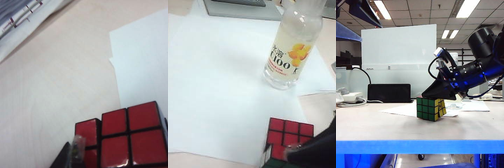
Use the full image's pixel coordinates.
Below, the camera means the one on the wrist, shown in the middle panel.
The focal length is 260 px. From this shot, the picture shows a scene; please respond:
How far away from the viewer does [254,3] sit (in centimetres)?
63.1

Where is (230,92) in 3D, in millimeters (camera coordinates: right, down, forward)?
(-34, 13, 421)

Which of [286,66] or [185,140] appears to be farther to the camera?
[286,66]

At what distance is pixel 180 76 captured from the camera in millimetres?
419

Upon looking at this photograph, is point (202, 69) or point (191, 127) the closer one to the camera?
point (191, 127)

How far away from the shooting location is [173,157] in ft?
1.07

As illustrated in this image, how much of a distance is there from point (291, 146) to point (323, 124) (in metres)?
0.15

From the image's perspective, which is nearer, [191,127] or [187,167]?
[187,167]

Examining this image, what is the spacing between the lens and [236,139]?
1.188 ft

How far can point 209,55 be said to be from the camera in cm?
47.0

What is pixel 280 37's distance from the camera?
392 millimetres

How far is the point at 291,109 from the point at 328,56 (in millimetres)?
208

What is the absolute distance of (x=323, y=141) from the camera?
0.870 ft

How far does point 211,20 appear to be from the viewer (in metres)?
0.55

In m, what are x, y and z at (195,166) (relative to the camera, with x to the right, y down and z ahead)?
(-0.067, 0.098, 0.325)

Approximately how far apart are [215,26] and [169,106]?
0.727 ft

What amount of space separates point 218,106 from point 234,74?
7.8 cm
